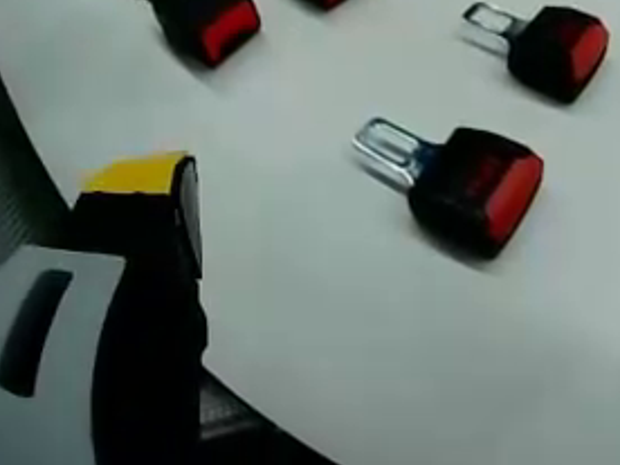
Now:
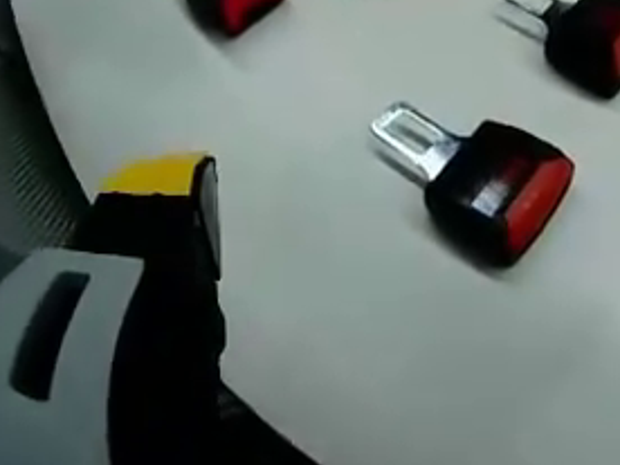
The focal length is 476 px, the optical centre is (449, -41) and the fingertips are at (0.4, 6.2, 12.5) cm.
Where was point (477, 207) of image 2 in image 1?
[458, 204]
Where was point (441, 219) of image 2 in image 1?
[424, 219]
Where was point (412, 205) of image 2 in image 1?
[395, 209]
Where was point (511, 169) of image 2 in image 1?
[485, 168]
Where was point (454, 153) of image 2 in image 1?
[431, 159]
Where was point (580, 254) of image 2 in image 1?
[556, 245]
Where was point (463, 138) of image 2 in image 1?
[438, 145]
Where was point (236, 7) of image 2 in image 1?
[214, 40]
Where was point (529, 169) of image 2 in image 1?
[502, 167]
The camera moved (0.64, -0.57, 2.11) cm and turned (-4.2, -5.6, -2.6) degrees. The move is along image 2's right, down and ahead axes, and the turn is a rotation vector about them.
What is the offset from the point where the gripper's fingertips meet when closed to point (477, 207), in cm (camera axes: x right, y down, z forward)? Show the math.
In image 1: (458, 204)
Lens distortion: large, but it has little effect on this depth
Without the rotation = (458, 204) rotated by (4.2, 5.6, 2.6) degrees = (494, 164)
Shift in y = 164 - 207 = -43 px
Pixels from centre = 164 - (-41) = 205 px
Depth = (focal length * move down - pixels from centre * move ahead) / shift = (476 * (-0.57) - 205 * 2.11) / (-43) = (-271.32 - 432.55) / (-43) = -703.87 / (-43) = 16.4 cm
Right of the camera ~ 1.1 cm
Down from the camera ~ 9.5 cm
Offset = (right, down, depth) - fingertips = (1.1, 9.5, 16.4) - (0.4, 6.2, 12.5) = (0.7, 3.3, 3.9) cm
Would the fingertips close on that exact spot? no
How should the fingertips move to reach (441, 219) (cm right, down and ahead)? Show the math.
In image 1: (424, 219)
Lens distortion: large, but it has little effect on this depth
Without the rotation = (424, 219) rotated by (4.2, 5.6, 2.6) degrees = (460, 175)
Shift in y = 175 - 219 = -44 px
Pixels from centre = 175 - (-41) = 216 px
Depth = (focal length * move down - pixels from centre * move ahead) / shift = (476 * (-0.57) - 216 * 2.11) / (-44) = (-271.32 - 455.76) / (-44) = -727.08 / (-44) = 16.5 cm
Right of the camera ~ -0.3 cm
Down from the camera ~ 10.1 cm
Offset = (right, down, depth) - fingertips = (-0.3, 10.1, 16.5) - (0.4, 6.2, 12.5) = (-0.7, 3.9, 4.0) cm
Would the fingertips close on that exact spot? no
